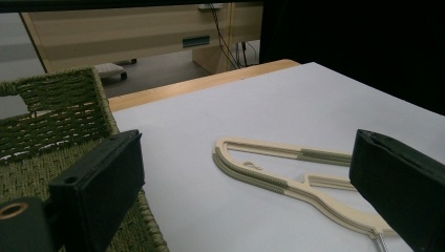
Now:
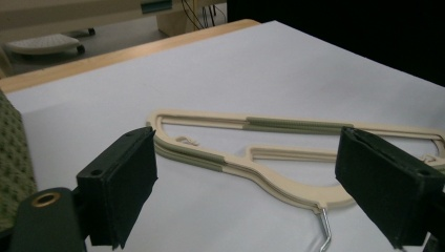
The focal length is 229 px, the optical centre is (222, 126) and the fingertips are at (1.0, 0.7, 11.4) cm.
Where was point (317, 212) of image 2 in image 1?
[373, 238]
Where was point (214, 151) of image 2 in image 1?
[277, 176]
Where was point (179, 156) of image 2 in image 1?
[247, 178]
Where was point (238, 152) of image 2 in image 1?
[296, 179]
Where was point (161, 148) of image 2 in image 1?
[230, 170]
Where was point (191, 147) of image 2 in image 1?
[256, 171]
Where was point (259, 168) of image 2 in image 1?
[318, 193]
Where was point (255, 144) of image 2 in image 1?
[311, 172]
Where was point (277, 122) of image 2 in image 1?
[328, 154]
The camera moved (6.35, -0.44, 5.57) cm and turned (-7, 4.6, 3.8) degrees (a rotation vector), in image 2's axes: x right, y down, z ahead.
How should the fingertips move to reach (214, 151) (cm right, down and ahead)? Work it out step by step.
Match in image 1: (277, 176)
Lens distortion: small
Corrected for the turn = (277, 176) rotated by (7, -4.6, -3.8) degrees = (259, 144)
Disparity in x = 259 - 214 = 45 px
Pixels from centre = 259 - 222 = 37 px
Depth = (focal length * move right - pixels from centre * move ahead) / disparity = (229 * 6.35 - 37 * 5.57) / 45 = (1454.15 - 206.09) / 45 = 1248.06 / 45 = 27.7 cm
Right of the camera = (x - centre x) * depth / focal length = (214 - 222) * 27.7 / 229 = -1.0 cm
Down from the camera = (y - centre y) * depth / focal length = (151 - 126) * 27.7 / 229 = 3.0 cm
Offset = (right, down, depth) - fingertips = (-1.0, 3.0, 27.7) - (1.0, 0.7, 11.4) = (-2.0, 2.3, 16.3) cm
Between the fingers? no
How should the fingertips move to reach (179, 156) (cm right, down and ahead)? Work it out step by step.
Match in image 1: (247, 178)
Lens distortion: small
Corrected for the turn = (247, 178) rotated by (7, -4.6, -3.8) degrees = (231, 148)
Disparity in x = 231 - 179 = 52 px
Pixels from centre = 231 - 222 = 9 px
Depth = (focal length * move right - pixels from centre * move ahead) / disparity = (229 * 6.35 - 9 * 5.57) / 52 = (1454.15 - 50.13) / 52 = 1404.02 / 52 = 27.0 cm
Right of the camera = (x - centre x) * depth / focal length = (179 - 222) * 27.0 / 229 = -5.1 cm
Down from the camera = (y - centre y) * depth / focal length = (156 - 126) * 27.0 / 229 = 3.5 cm
Offset = (right, down, depth) - fingertips = (-5.1, 3.5, 27.0) - (1.0, 0.7, 11.4) = (-6.1, 2.8, 15.6) cm
Between the fingers? no
